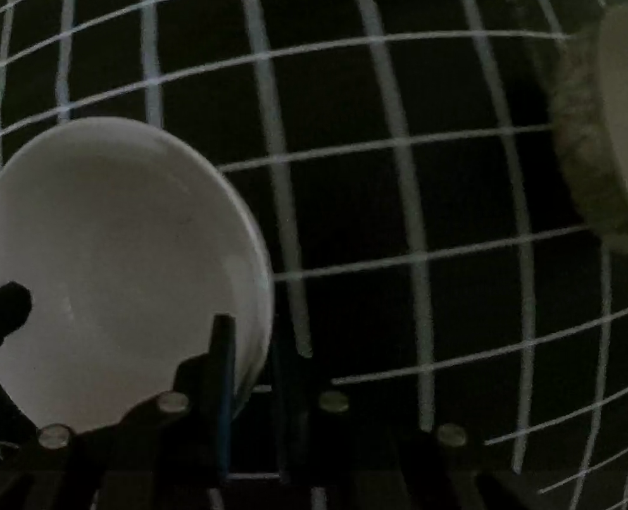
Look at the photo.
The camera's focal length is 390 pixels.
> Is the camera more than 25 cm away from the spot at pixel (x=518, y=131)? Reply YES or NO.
NO
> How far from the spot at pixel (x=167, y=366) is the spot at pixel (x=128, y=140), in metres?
0.089 m
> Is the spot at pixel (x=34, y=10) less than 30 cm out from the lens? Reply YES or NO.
YES
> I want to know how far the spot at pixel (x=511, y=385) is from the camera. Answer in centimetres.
It's roughly 16.0 cm from the lens.
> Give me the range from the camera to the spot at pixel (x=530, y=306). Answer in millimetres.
Estimated at 158 mm.
